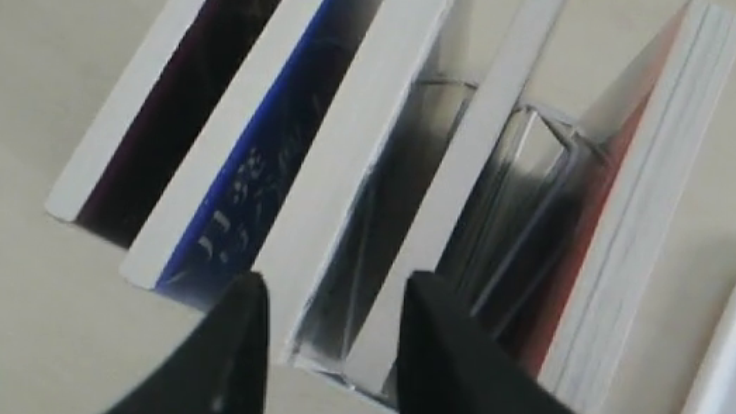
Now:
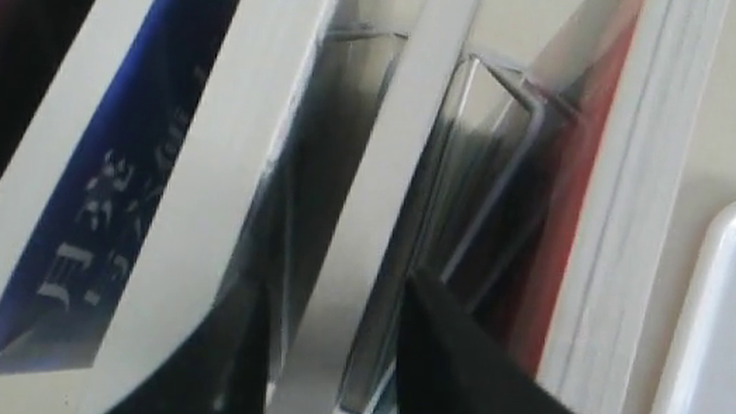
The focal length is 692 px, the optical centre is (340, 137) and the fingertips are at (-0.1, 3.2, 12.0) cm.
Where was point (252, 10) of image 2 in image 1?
[361, 68]
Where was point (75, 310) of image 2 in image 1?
[213, 262]
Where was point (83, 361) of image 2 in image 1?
[210, 306]
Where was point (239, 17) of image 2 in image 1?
[352, 71]
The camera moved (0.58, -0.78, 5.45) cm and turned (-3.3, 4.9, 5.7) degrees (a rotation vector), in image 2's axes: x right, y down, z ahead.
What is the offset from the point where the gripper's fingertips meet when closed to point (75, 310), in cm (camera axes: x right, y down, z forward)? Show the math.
Same point in image 1: (213, 262)
Lens distortion: small
With the camera's turn undone = (213, 262) rotated by (3.3, -4.9, -5.7) degrees = (164, 238)
Disparity in x = 164 - 75 = 89 px
Pixels from centre = 164 - 340 = -176 px
Depth = (focal length * move right - pixels from centre * move ahead) / disparity = (692 * 0.58 - (-176) * 5.45) / 89 = (401.36 - (-959.2)) / 89 = 1360.56 / 89 = 15.3 cm
Right of the camera = (x - centre x) * depth / focal length = (75 - 340) * 15.3 / 692 = -5.9 cm
Down from the camera = (y - centre y) * depth / focal length = (310 - 137) * 15.3 / 692 = 3.8 cm
From the fingertips = (right, down, depth) - fingertips = (-5.9, 3.8, 15.3) - (-0.1, 3.2, 12.0) = (-5.8, 0.6, 3.3) cm
Between the fingers? no
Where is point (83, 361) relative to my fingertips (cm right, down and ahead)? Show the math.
Same point in image 1: (210, 306)
Lens distortion: small
With the camera's turn undone = (210, 306) rotated by (3.3, -4.9, -5.7) degrees = (166, 282)
Disparity in x = 166 - 83 = 83 px
Pixels from centre = 166 - 340 = -174 px
Depth = (focal length * move right - pixels from centre * move ahead) / disparity = (692 * 0.58 - (-174) * 5.45) / 83 = (401.36 - (-948.3)) / 83 = 1349.66 / 83 = 16.3 cm
Right of the camera = (x - centre x) * depth / focal length = (83 - 340) * 16.3 / 692 = -6.1 cm
Down from the camera = (y - centre y) * depth / focal length = (361 - 137) * 16.3 / 692 = 5.3 cm
From the fingertips = (right, down, depth) - fingertips = (-6.1, 5.3, 16.3) - (-0.1, 3.2, 12.0) = (-6.0, 2.1, 4.3) cm
Between the fingers? no
